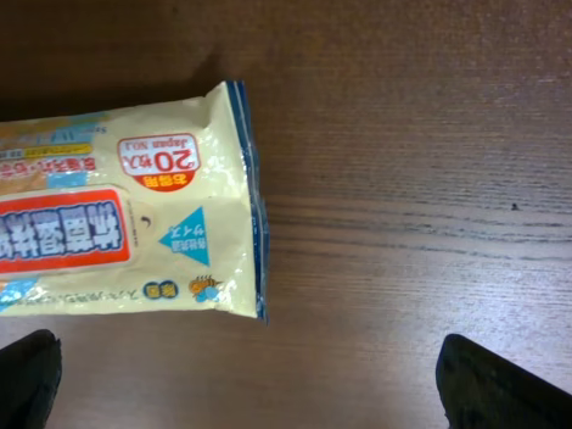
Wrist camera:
L/R offset from the jaws to the snack bag at pixel (106,201): 2.9 inches to the left.
TCP approach distance the snack bag at pixel (106,201): 4.6 inches.
